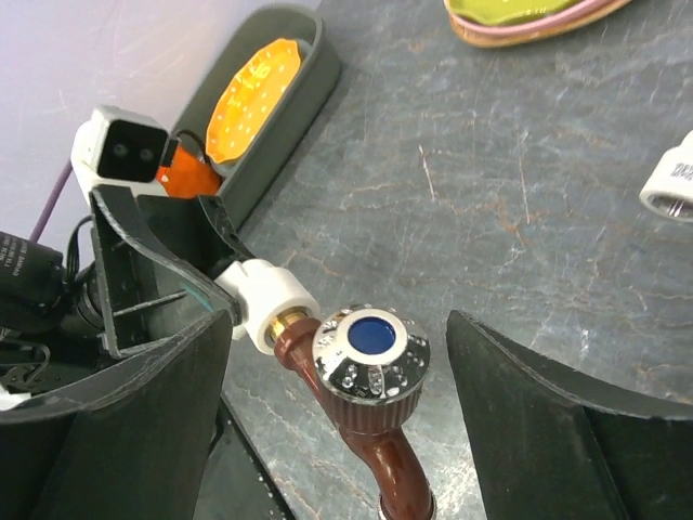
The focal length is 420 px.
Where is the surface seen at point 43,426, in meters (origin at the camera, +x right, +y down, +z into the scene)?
(-0.041, 0.023, 0.057)

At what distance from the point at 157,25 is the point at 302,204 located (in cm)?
36.8

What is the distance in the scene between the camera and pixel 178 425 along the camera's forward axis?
0.101 meters

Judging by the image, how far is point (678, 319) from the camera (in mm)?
240

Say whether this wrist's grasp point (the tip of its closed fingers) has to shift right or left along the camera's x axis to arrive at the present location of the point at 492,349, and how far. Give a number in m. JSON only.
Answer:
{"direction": "right", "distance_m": 0.039}

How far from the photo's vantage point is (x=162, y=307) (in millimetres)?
230

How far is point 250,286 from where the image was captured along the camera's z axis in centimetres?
21.6

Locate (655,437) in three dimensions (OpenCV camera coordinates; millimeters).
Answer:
(37, 21, 50)

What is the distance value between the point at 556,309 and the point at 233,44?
60.6cm

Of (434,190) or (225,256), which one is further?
(434,190)

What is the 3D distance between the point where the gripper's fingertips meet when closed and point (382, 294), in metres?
0.231

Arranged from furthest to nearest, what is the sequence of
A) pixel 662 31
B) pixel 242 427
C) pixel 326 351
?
1. pixel 242 427
2. pixel 662 31
3. pixel 326 351

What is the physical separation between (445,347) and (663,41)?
26.9 cm

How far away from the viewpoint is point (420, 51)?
0.457 m

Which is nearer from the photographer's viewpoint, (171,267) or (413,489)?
(413,489)

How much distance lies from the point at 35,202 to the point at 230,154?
1.005ft

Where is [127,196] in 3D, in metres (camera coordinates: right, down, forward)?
(-0.129, -0.038, 0.250)

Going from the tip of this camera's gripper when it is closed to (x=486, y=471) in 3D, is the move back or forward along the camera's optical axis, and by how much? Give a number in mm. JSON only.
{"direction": "back", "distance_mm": 40}

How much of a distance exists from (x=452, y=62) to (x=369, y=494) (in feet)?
1.314

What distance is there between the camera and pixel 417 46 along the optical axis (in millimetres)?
465

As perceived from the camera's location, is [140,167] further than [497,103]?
No

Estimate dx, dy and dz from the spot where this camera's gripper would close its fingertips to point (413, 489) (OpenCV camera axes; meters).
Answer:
(0.028, 0.065, 0.010)

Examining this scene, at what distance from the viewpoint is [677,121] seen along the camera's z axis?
0.275 metres

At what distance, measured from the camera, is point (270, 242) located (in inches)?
19.96

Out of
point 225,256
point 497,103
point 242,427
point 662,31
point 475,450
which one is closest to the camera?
point 475,450

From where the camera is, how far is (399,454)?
6.26 inches

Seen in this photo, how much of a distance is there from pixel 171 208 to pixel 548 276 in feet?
0.862
